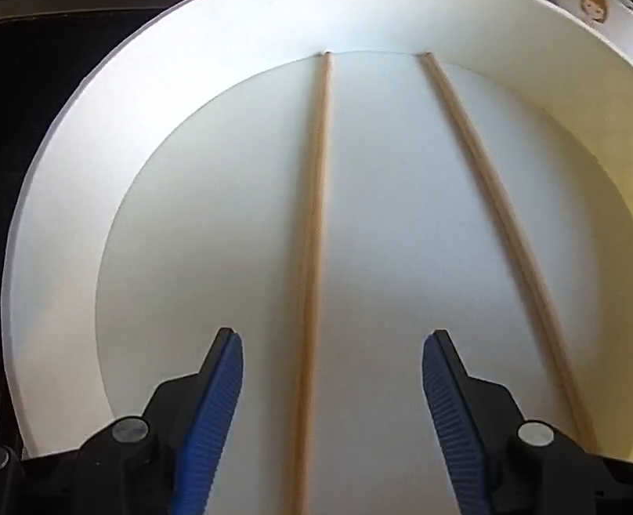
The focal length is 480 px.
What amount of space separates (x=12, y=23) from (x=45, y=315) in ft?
0.943

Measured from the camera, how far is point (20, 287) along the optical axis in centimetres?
13.5

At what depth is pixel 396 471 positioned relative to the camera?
0.169 m

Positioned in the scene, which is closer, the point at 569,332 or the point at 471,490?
the point at 471,490

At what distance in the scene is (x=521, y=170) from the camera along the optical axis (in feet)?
0.724

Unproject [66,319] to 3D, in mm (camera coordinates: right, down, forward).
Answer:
(-94, 25, 163)

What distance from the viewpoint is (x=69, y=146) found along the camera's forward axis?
0.529 feet

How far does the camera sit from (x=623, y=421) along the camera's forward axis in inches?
6.90

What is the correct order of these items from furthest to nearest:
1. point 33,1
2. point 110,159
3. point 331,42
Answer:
1. point 33,1
2. point 331,42
3. point 110,159

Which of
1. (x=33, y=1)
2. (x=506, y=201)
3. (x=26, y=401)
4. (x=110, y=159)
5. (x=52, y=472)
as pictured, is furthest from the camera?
(x=33, y=1)

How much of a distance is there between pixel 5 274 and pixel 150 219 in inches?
3.17

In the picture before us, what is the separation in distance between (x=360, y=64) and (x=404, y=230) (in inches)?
3.82

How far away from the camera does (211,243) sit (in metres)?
0.201

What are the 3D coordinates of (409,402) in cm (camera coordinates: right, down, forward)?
(3.6, 5.7, 17.9)

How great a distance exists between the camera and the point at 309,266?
19.7cm

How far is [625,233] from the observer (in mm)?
211

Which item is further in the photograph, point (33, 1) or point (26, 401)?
point (33, 1)

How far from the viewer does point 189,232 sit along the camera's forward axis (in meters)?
0.202

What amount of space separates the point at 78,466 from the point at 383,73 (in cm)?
22.8

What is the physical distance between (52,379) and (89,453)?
84mm

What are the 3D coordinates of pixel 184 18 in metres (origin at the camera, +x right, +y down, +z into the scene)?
(-0.058, -0.102, 0.184)

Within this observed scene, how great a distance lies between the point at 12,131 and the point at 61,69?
5.5 cm

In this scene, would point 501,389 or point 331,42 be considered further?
point 331,42
